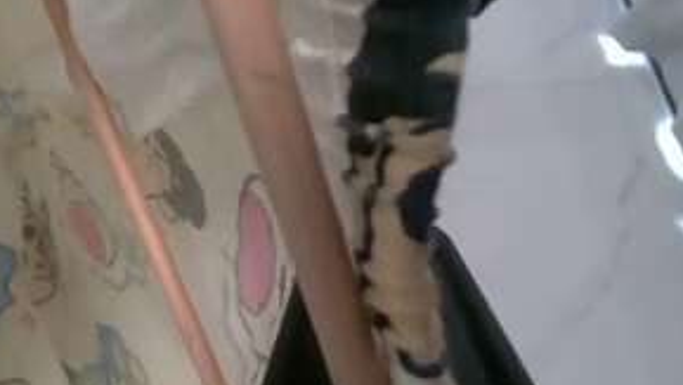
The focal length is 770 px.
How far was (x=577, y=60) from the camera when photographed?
4.902 feet

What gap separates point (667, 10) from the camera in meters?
1.492

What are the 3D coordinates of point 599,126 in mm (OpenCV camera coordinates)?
(474, -121, 1449)

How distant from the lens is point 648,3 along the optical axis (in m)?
1.511

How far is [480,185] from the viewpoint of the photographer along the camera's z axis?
129.6 centimetres

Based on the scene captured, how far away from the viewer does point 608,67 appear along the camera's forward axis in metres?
1.515

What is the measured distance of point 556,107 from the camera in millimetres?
1427

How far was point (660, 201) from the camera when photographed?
56.26 inches

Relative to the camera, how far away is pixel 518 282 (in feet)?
4.093

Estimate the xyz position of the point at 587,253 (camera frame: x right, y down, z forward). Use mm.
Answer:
(417, 105, 1321)

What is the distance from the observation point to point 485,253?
1.245 meters
